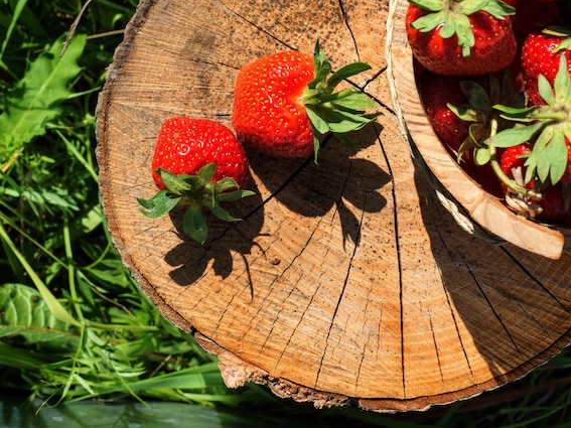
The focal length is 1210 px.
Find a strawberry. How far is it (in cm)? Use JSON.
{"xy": [296, 104], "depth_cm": 49.1}
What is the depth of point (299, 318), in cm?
51.7
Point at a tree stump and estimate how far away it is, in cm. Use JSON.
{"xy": [347, 215], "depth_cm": 52.5}
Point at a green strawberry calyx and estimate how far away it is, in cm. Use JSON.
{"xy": [556, 124], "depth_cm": 44.0}
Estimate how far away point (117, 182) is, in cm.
52.6
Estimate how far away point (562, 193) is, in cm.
46.3
